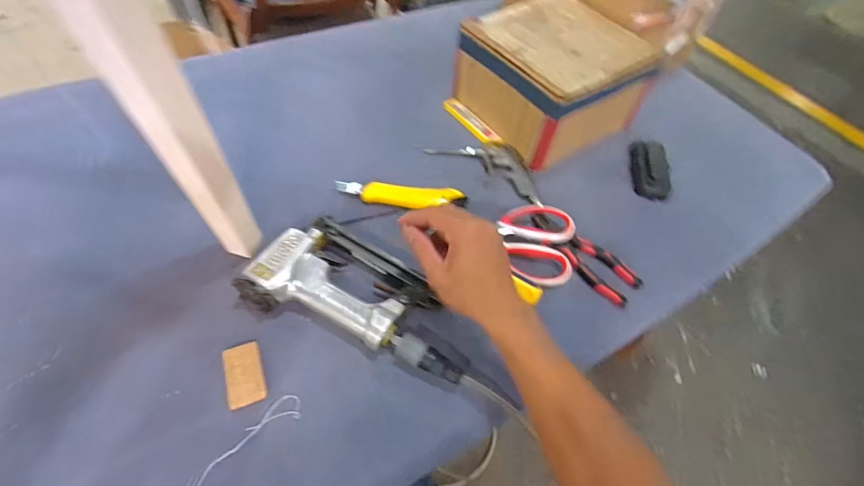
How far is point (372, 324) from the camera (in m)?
0.411
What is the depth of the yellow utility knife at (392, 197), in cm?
53.9
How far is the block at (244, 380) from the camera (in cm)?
40.2
